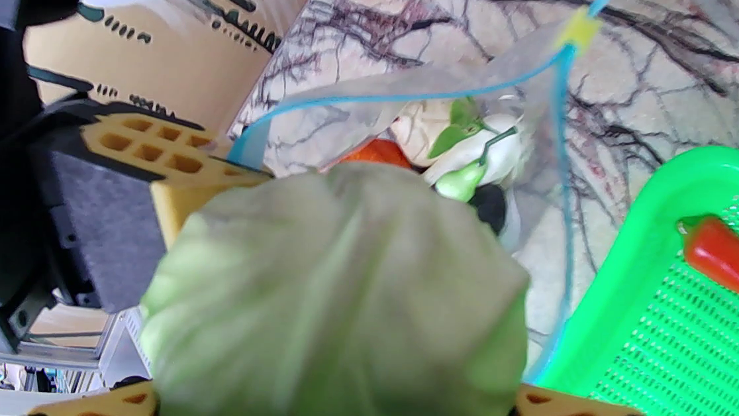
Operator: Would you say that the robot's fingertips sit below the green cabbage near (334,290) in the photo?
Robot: Yes
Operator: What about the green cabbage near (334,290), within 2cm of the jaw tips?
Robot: No
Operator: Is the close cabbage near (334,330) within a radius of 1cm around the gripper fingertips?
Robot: No
